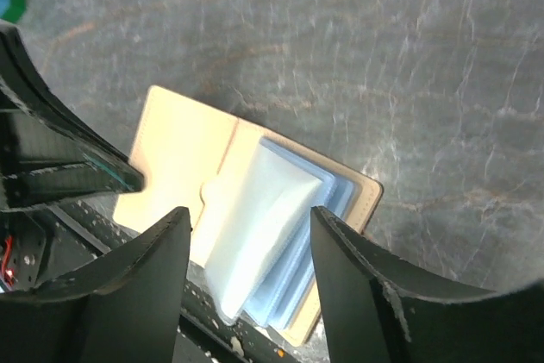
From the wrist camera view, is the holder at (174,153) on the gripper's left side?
Yes.

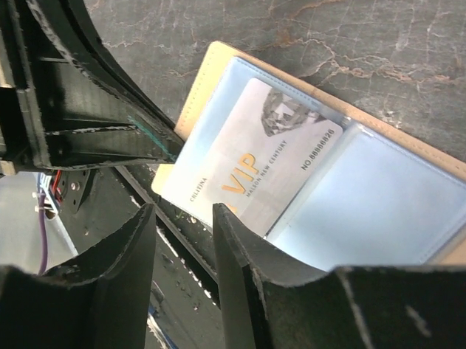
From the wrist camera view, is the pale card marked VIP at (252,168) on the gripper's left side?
No.

